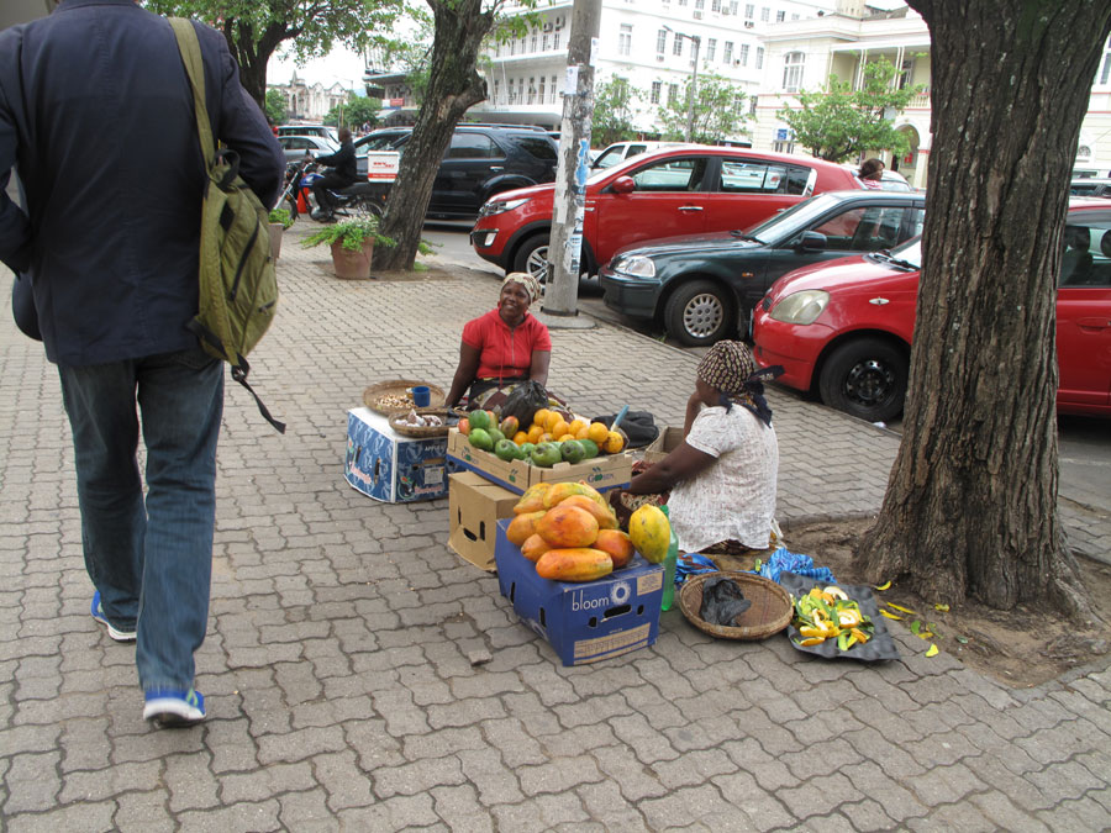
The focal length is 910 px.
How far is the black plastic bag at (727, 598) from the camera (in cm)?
368.8
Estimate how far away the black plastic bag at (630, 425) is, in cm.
545.1
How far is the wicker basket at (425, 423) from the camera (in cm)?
455.7
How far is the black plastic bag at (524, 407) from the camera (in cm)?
439.5
